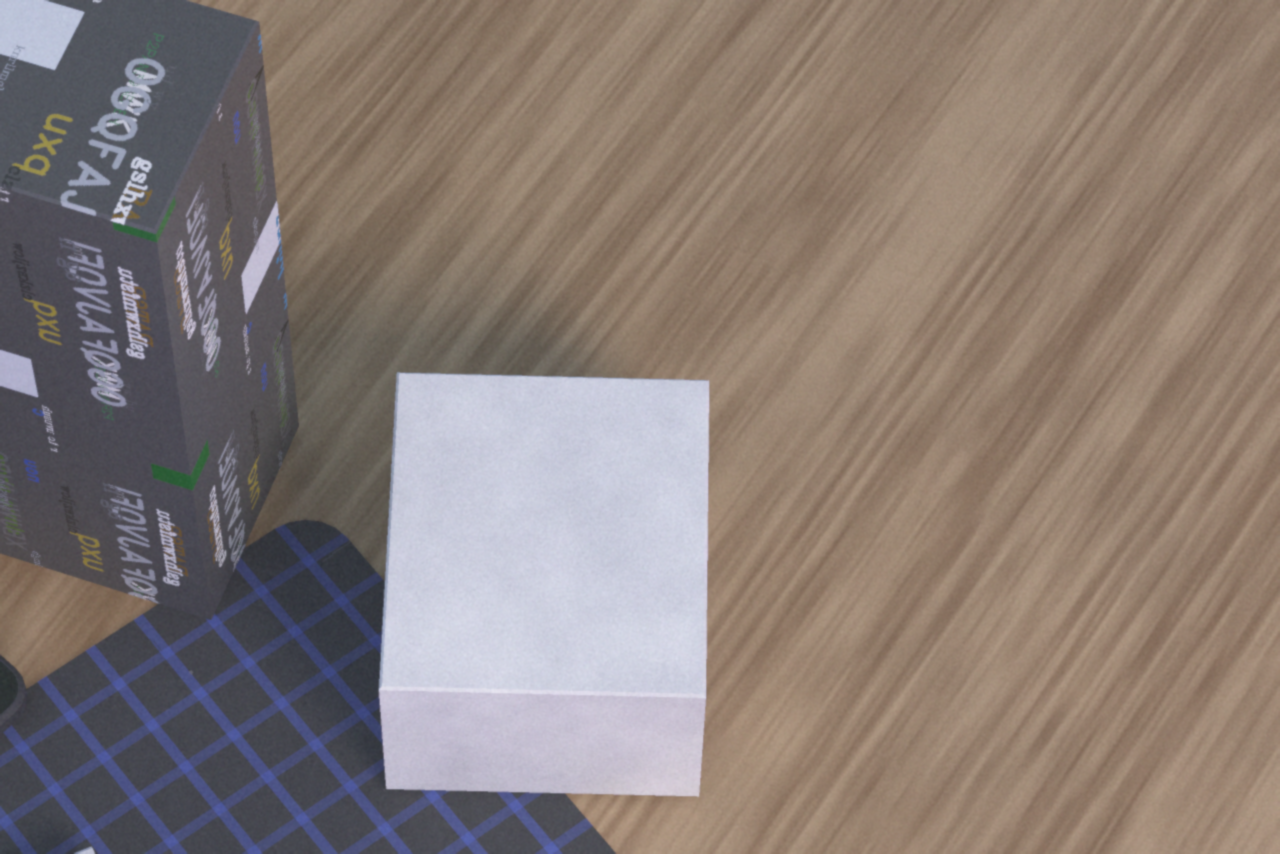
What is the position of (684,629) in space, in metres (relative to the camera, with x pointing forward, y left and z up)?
(1.176, -0.013, -0.057)

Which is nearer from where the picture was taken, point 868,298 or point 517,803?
point 517,803

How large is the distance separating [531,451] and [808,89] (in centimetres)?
20.6

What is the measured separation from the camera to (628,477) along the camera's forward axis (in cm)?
120.1

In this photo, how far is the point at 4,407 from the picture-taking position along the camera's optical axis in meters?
1.18

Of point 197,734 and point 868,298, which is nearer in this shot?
point 197,734

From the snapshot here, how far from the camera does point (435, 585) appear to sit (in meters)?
1.18

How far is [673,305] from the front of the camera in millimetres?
1309

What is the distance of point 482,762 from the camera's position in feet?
3.94

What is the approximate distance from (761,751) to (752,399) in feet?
0.40

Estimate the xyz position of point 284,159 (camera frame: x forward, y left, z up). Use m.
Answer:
(1.334, 0.113, 0.085)

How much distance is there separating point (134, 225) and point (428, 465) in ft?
0.53

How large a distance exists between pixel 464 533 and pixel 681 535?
0.202 ft

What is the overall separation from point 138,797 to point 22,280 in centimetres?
18.0

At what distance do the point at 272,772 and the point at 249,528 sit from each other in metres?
0.08

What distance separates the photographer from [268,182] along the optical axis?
1162mm

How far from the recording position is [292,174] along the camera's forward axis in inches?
52.42

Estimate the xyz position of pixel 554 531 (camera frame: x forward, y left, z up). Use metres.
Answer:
(1.192, 0.024, -0.030)

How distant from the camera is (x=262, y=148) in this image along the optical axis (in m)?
1.15

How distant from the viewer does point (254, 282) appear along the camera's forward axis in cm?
117.9
